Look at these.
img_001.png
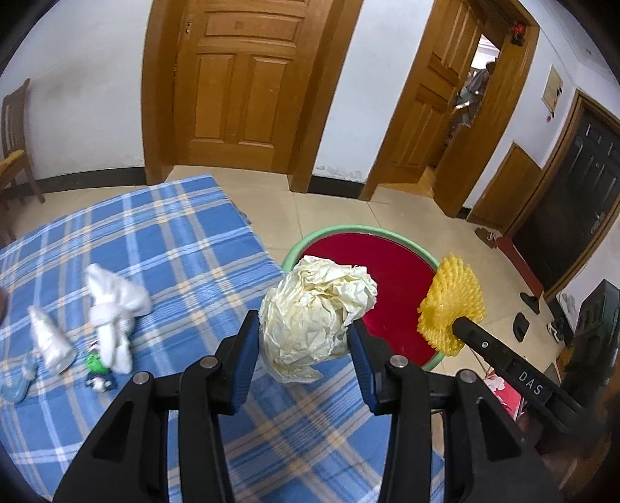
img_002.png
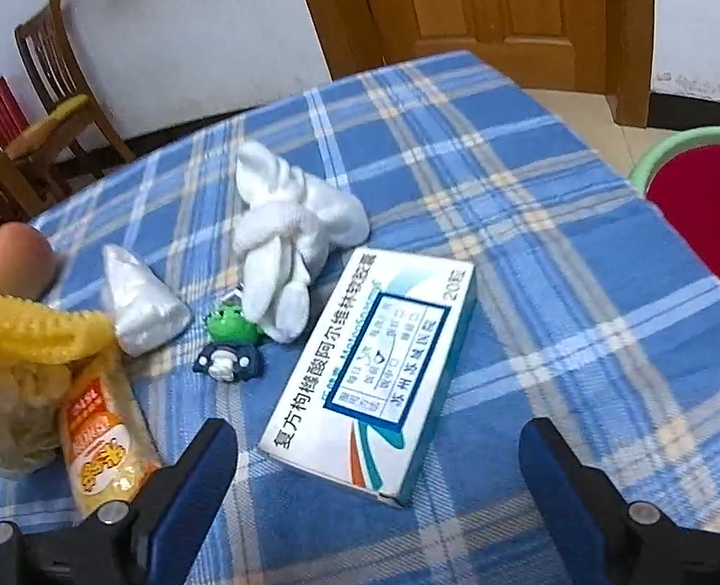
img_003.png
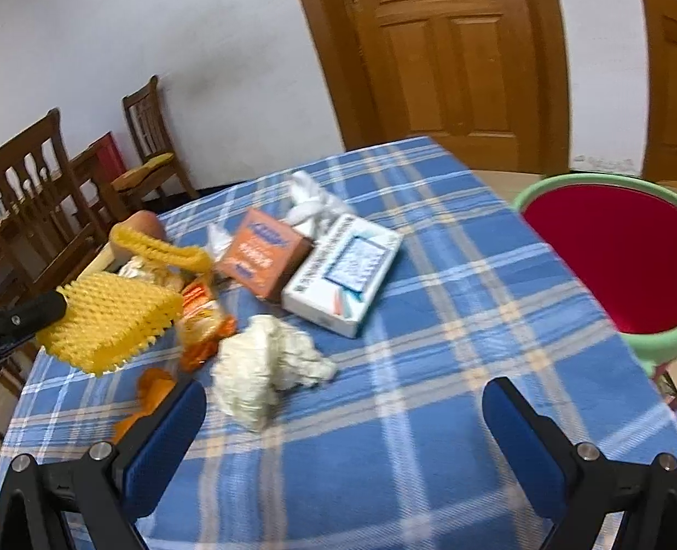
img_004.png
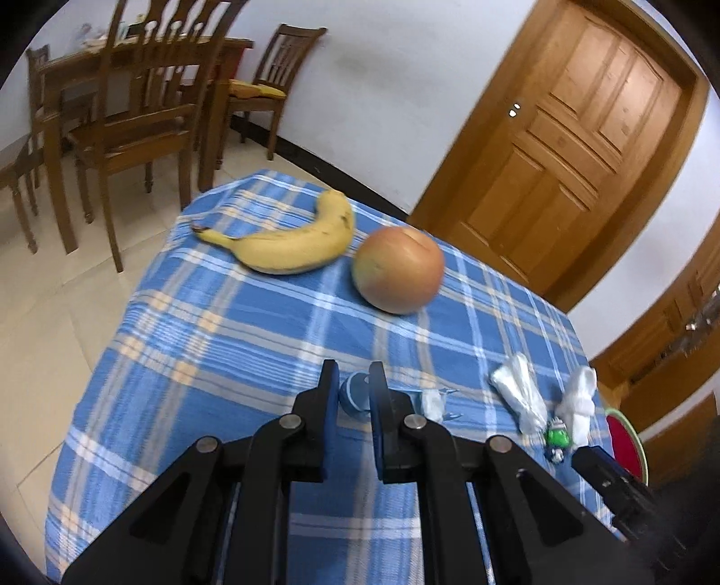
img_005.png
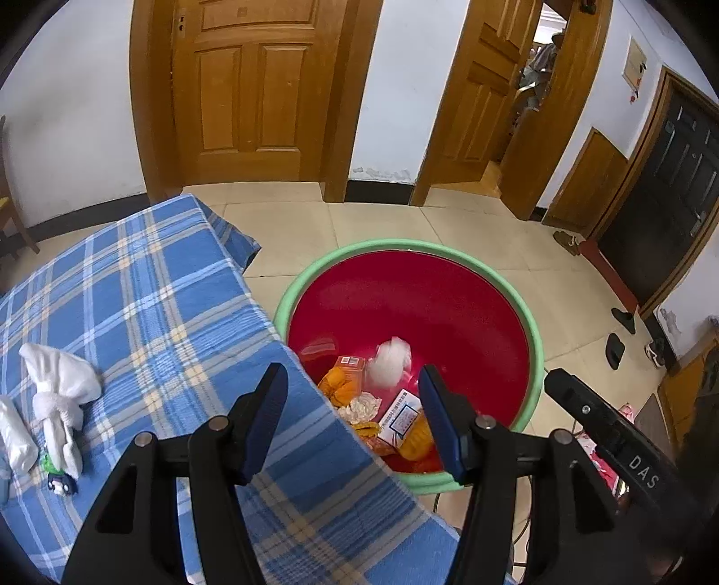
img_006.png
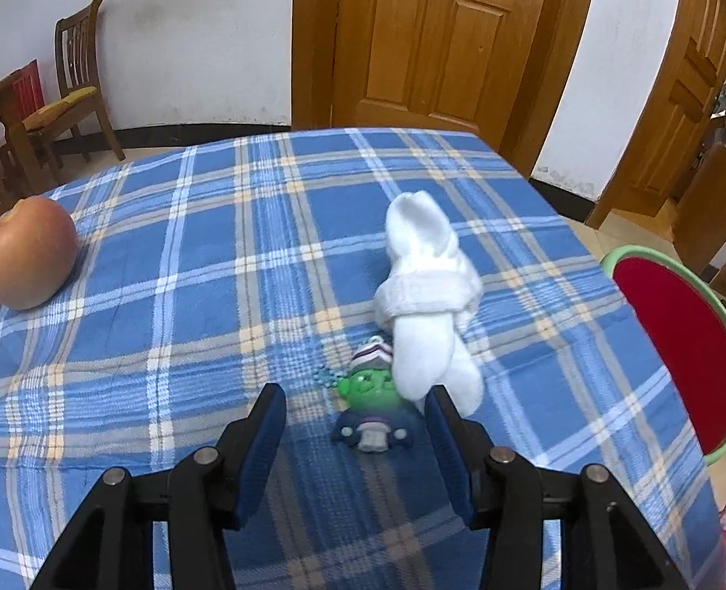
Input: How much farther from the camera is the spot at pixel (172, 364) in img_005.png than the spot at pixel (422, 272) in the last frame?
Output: 2.6 cm
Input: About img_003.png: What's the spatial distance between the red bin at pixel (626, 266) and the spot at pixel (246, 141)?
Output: 169.5 cm
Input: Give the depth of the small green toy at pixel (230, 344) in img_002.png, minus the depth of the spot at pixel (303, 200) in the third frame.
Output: -10.5 cm
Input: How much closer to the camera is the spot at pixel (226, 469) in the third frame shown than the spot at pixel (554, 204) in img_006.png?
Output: 106.7 cm
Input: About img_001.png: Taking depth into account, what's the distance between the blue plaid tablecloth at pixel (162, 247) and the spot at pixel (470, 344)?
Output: 31.8 cm
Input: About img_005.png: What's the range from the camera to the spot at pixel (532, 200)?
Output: 152.5 cm
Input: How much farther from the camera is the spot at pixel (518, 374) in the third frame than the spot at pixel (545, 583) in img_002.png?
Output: 5.5 cm
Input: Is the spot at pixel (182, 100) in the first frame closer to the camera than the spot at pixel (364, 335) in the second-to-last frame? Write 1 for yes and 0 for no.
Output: 0
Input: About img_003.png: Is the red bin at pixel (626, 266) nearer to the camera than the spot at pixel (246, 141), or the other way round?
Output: the red bin at pixel (626, 266)
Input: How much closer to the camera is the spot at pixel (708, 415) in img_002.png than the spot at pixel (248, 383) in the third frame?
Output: 5.1 cm
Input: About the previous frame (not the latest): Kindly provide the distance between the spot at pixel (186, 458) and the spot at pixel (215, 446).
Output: 1.2 cm
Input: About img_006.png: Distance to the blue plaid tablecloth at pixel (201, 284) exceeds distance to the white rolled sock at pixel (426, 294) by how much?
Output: 3.8 cm
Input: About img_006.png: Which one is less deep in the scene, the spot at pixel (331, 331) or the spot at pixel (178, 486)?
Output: the spot at pixel (178, 486)
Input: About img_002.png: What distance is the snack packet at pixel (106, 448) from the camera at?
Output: 14.5 cm
